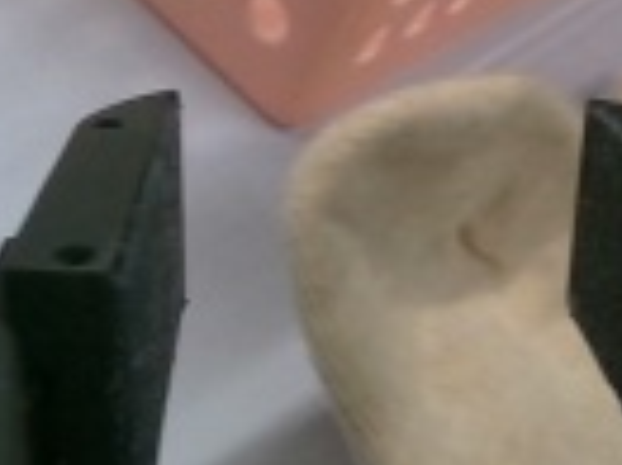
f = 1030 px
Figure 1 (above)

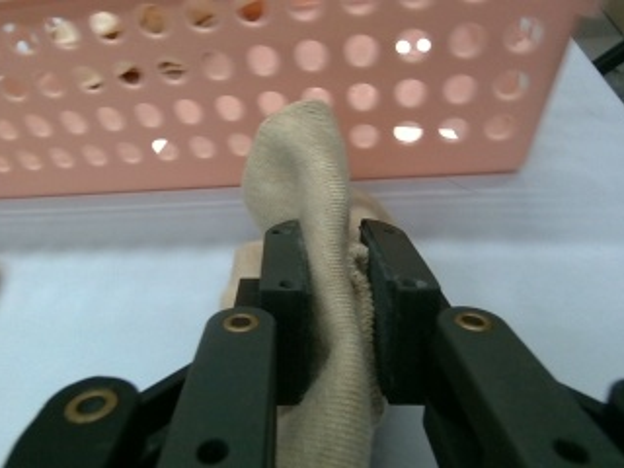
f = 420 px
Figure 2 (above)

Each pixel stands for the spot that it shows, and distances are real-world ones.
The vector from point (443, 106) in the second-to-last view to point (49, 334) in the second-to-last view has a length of 9.8 cm.
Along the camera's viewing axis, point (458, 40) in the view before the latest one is 23.2 cm out.
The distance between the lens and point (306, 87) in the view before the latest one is 18.5 cm.
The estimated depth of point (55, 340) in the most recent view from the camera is 13.6 cm.
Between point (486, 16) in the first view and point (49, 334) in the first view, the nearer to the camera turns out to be point (49, 334) in the first view.
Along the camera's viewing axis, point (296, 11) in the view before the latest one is 17.6 cm out.
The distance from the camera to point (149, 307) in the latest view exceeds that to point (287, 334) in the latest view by 6.4 cm.
